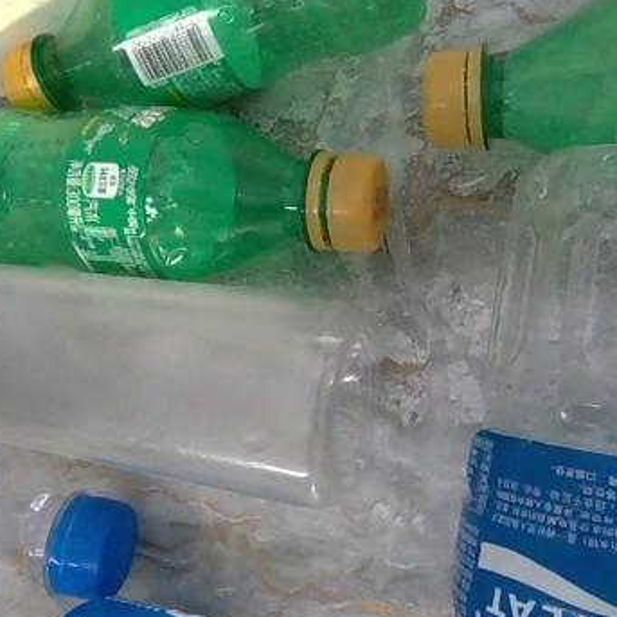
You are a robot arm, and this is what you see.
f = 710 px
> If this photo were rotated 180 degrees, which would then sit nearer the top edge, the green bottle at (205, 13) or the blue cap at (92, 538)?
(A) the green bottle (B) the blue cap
(B)
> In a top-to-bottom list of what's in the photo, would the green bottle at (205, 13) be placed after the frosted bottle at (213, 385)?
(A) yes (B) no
(B)
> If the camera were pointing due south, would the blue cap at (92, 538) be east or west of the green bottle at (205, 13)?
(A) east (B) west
(A)
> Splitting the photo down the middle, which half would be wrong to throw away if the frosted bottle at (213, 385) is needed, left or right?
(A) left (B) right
(A)
